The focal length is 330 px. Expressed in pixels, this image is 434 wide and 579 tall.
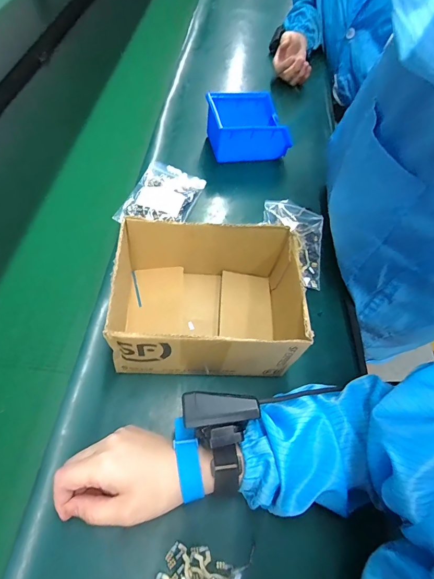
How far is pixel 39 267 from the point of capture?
45.2cm

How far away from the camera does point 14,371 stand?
1.238ft

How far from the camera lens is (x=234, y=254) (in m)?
0.439

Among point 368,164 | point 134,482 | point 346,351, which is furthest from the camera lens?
point 346,351

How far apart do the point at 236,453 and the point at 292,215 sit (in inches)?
14.76

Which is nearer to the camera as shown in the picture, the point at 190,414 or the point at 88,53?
the point at 190,414

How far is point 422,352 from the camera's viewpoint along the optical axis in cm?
132.1

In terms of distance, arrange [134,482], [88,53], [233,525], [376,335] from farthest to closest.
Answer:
[88,53], [376,335], [233,525], [134,482]

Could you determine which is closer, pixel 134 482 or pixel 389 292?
pixel 134 482

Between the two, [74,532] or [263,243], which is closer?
[74,532]

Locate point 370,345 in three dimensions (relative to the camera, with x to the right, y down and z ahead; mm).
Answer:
(240, 89, 530)

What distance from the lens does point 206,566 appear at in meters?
0.293

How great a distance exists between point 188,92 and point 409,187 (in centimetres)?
58.1

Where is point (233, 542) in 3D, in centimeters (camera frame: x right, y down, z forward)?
(1.6, 23.8, 30.6)

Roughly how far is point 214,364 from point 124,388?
0.348ft

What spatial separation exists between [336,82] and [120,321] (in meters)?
0.863

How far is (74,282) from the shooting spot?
1.488 ft

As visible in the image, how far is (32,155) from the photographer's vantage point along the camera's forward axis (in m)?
0.605

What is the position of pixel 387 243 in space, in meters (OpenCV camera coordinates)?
(0.195, -0.053, 0.391)

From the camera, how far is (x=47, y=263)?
0.458m

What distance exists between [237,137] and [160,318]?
0.349m

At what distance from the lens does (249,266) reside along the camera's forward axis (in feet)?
1.470

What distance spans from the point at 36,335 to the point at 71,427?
0.441 ft
